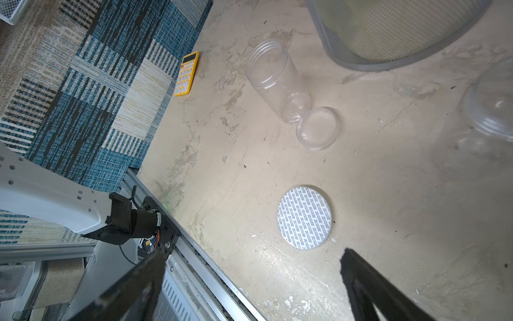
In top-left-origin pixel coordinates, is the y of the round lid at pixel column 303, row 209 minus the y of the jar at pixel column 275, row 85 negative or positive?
positive

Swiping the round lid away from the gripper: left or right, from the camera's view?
right

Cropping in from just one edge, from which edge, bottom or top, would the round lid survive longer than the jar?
top

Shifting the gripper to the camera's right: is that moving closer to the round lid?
yes

